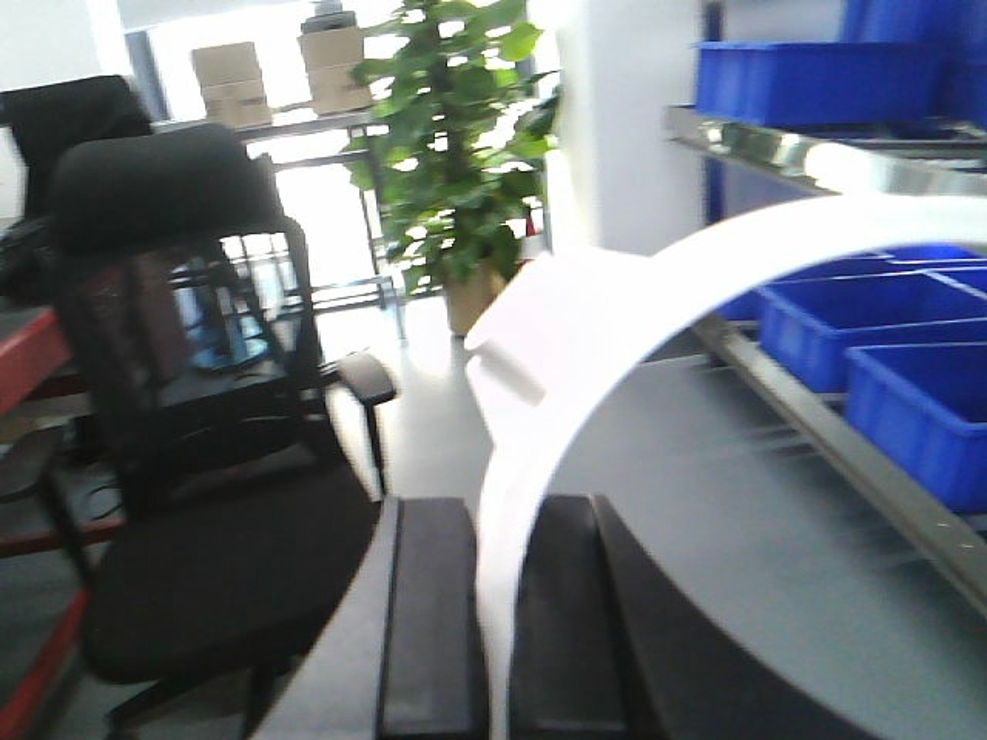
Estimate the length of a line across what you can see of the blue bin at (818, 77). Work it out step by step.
Physical size ≈ 15.9 cm
Endpoints: (818, 124), (819, 44)
Apparent size = √((819 − 818)² + (124 − 44)²) = 80 px
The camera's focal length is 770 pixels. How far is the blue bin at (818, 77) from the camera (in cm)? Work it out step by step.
Distance from the camera = focal length × physical size / apparent size = 770 × 15.9 / 80 = 153.0 cm
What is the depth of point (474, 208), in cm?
255.3
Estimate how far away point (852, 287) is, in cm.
179.5
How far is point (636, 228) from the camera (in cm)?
237.3
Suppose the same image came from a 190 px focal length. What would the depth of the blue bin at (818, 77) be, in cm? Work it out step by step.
Distance from the camera = focal length × physical size / apparent size = 190 × 15.9 / 80 = 37.8 cm
